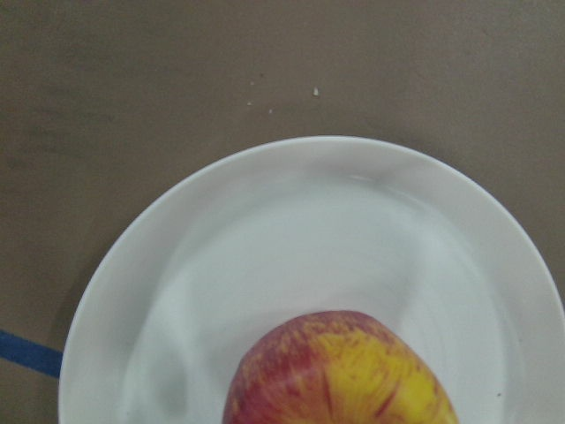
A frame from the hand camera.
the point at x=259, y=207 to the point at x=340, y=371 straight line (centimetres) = 6.9
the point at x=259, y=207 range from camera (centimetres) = 15.3
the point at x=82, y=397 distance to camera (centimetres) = 13.9
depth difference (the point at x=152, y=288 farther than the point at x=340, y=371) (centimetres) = 4.6
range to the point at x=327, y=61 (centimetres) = 16.0
